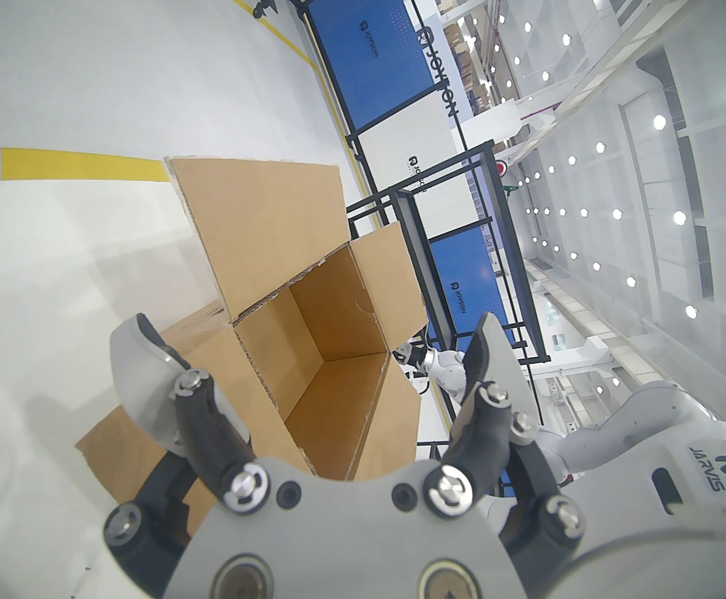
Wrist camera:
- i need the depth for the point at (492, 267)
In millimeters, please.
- It's roughly 2807 mm from the lens.
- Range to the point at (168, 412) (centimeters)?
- It's about 8.3 cm away.
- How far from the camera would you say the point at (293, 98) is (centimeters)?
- It's about 221.7 cm away.
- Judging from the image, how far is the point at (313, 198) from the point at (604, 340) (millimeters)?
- ~5916 mm
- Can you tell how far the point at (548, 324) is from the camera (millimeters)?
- It's 5348 mm away.
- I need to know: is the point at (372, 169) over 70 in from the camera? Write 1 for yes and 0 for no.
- 1
